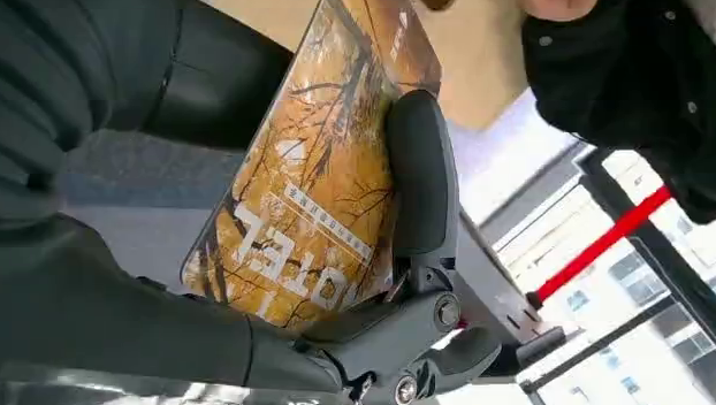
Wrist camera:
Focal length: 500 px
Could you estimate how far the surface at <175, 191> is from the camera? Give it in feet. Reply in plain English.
The depth of the surface at <175, 191> is 5.6 feet.
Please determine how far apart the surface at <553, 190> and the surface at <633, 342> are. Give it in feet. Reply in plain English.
The surface at <553, 190> and the surface at <633, 342> sit about 4.0 feet from each other.
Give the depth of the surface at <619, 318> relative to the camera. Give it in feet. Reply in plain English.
From the viewpoint of this photo, the surface at <619, 318> is 11.1 feet away.
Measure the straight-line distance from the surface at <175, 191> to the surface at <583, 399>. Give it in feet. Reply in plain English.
The vector from the surface at <175, 191> to the surface at <583, 399> has a length of 10.6 feet.
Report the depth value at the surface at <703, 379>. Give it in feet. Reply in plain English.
From the lens, the surface at <703, 379> is about 9.8 feet away.
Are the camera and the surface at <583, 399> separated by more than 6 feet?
yes
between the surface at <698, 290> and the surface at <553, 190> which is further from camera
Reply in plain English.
Given the surface at <698, 290> and the surface at <553, 190>, the farther one from the lens is the surface at <553, 190>.
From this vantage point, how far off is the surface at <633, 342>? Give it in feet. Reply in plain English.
Looking through the camera, the surface at <633, 342> is about 10.8 feet away.
